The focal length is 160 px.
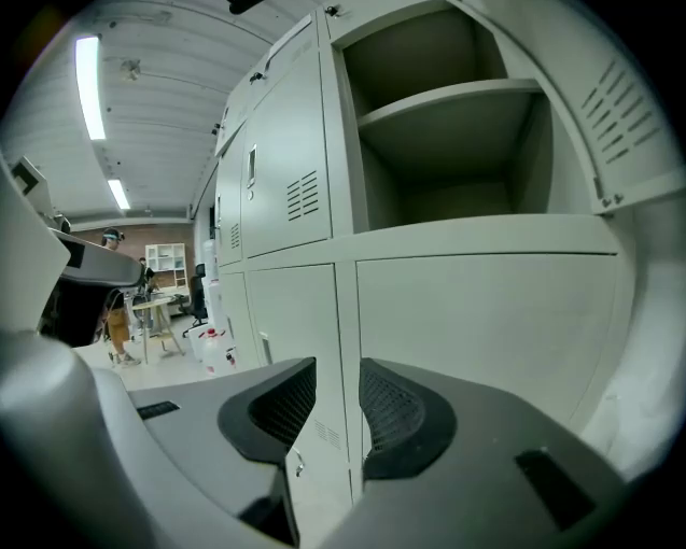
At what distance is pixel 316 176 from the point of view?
0.655 feet

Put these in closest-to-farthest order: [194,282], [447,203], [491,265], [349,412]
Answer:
[491,265] → [349,412] → [447,203] → [194,282]

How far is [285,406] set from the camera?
0.065m

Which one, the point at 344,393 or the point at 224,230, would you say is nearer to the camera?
the point at 344,393

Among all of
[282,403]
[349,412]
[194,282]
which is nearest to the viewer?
[282,403]

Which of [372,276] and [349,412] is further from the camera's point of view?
[349,412]

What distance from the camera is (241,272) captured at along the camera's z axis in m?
0.376

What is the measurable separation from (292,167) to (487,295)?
0.298 metres

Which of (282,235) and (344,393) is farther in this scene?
(282,235)

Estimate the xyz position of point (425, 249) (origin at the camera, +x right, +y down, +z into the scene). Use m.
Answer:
(0.073, -0.022, 0.133)

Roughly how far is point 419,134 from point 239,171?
17.42 inches

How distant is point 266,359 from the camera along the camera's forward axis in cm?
34.4

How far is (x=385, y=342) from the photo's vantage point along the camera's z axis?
0.163 m

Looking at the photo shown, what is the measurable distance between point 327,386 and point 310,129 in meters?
0.398

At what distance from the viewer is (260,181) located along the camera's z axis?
0.955 feet

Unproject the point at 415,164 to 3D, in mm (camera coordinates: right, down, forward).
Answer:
(173, -264, 329)

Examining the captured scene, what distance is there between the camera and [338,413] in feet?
0.712

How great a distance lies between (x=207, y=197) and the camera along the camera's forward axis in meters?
2.694

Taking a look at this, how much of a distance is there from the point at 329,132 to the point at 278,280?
240 millimetres

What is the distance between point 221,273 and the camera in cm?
50.4

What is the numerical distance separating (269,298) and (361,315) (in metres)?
0.200

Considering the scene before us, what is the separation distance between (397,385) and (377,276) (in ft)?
0.354

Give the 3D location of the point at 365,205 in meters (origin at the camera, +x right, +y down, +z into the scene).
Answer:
(0.027, -0.083, 0.185)
